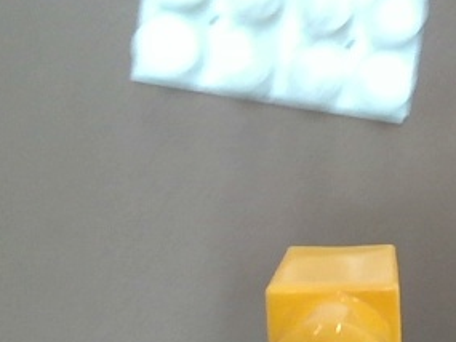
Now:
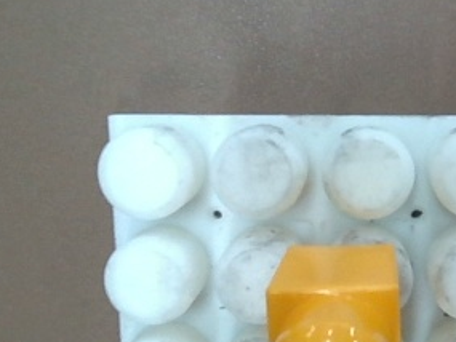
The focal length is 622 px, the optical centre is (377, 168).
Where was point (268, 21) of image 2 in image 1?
out of view
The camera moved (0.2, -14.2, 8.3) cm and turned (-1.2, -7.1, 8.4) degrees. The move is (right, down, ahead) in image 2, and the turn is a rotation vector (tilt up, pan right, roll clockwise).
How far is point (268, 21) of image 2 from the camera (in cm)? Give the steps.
Match in image 1: out of view, so can't triangulate
Depth by eye ~ 19.5 cm
